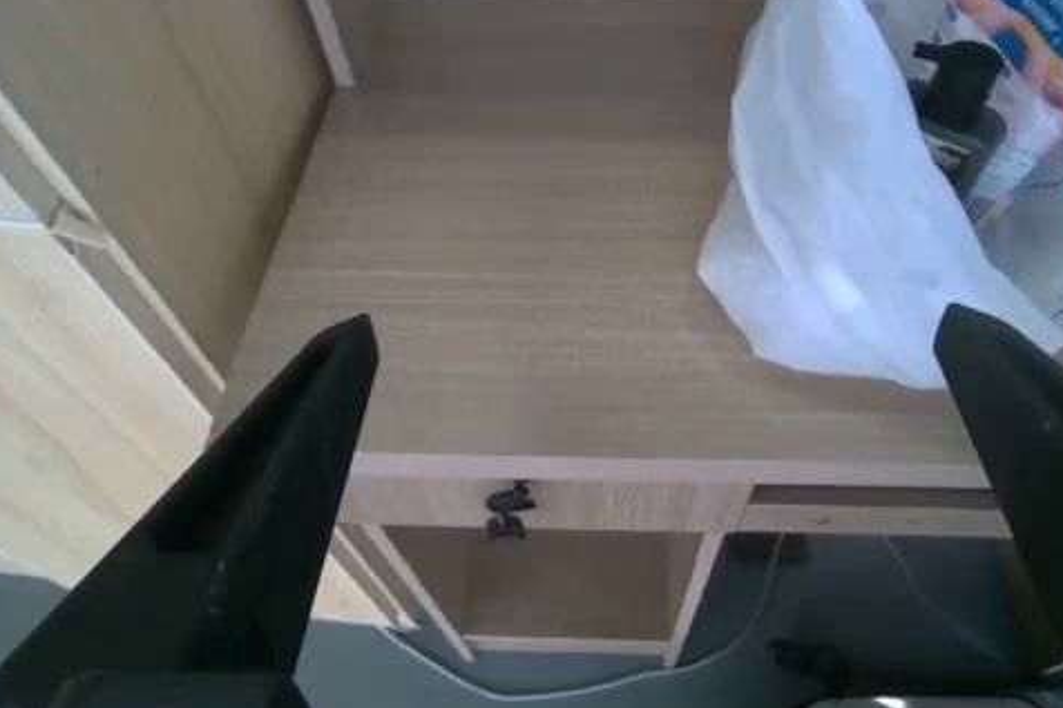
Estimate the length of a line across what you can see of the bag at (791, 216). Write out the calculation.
True span ≈ 13.3 cm
Opposite edges: (700, 262), (926, 149)
Span in the image = √((926 − 700)² + (262 − 149)²) = 253 px
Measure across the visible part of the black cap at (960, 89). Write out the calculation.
True span ≈ 4.6 cm
Opposite edges: (958, 41), (963, 130)
Span in the image = √((963 − 958)² + (130 − 41)²) = 89 px
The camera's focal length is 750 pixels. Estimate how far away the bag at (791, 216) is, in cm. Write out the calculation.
Depth = focal length × true span / span in the image = 750 × 13.3 / 253 = 39.4 cm
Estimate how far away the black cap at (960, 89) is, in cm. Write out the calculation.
Depth = focal length × true span / span in the image = 750 × 4.6 / 89 = 38.8 cm
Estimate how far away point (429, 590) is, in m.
0.759
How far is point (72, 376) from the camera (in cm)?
48.3
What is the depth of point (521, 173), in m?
0.534
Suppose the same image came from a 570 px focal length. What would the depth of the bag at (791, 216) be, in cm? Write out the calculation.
Depth = focal length × true span / span in the image = 570 × 13.3 / 253 = 30.0 cm
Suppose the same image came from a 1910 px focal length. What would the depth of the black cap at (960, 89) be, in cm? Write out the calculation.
Depth = focal length × true span / span in the image = 1910 × 4.6 / 89 = 98.7 cm
